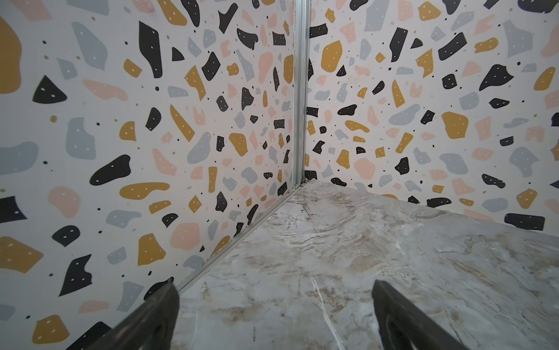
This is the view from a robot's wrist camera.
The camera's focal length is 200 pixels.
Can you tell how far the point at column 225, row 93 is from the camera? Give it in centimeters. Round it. Roughly 38cm.
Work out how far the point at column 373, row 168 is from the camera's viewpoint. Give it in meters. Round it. Roughly 0.55m.
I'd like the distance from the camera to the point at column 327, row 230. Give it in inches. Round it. Roughly 16in.
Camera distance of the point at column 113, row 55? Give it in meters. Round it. Roughly 0.24m.
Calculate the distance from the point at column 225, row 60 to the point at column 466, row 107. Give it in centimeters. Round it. Roughly 51cm.
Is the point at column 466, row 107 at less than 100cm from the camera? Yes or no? Yes.
